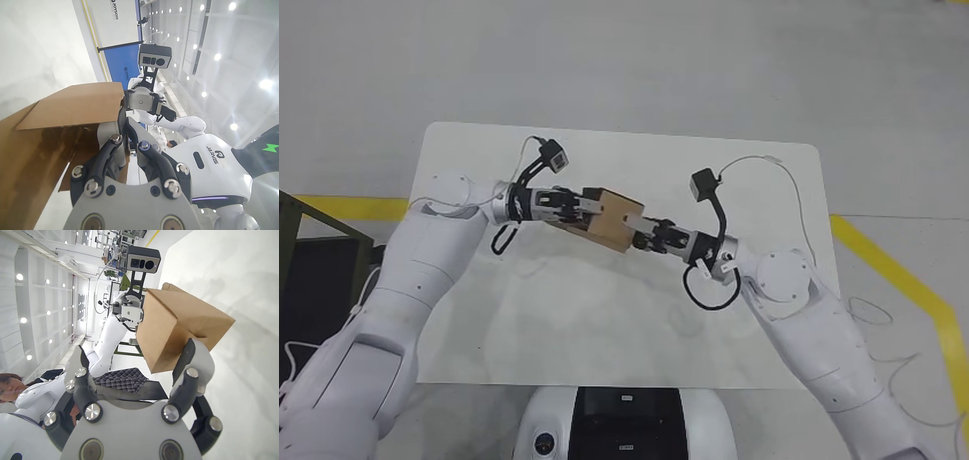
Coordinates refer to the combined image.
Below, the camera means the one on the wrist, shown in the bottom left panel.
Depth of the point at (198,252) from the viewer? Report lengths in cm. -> Its depth is about 30.1 cm.
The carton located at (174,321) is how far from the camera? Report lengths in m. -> It's roughly 0.098 m from the lens.
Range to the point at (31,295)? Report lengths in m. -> Maybe 3.814 m.
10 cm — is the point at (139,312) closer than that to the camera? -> no
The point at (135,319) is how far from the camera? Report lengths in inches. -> About 6.6 in.
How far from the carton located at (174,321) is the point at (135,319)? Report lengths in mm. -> About 80 mm, straight-line.
